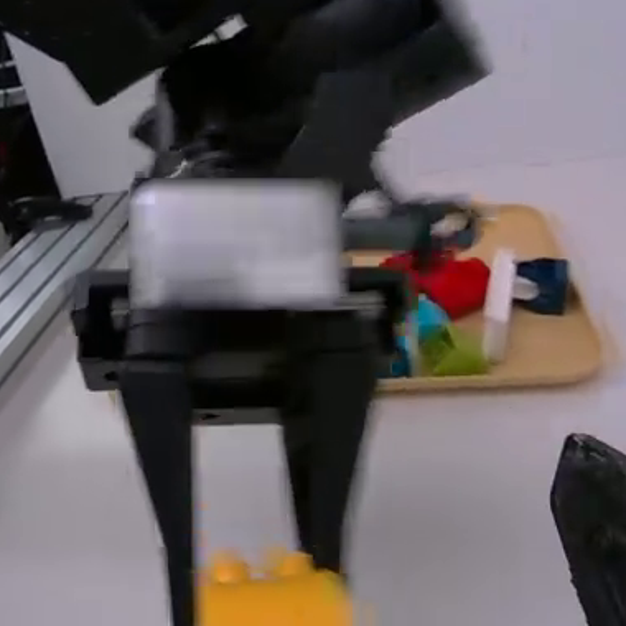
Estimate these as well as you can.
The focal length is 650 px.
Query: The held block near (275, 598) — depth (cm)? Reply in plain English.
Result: 13.7 centimetres from the camera.
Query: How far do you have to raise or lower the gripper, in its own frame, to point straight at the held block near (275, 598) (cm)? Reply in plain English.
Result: Estimate: 5.7 centimetres down.
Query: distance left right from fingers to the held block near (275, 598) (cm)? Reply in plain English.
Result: 0.8 centimetres to the right, approximately.
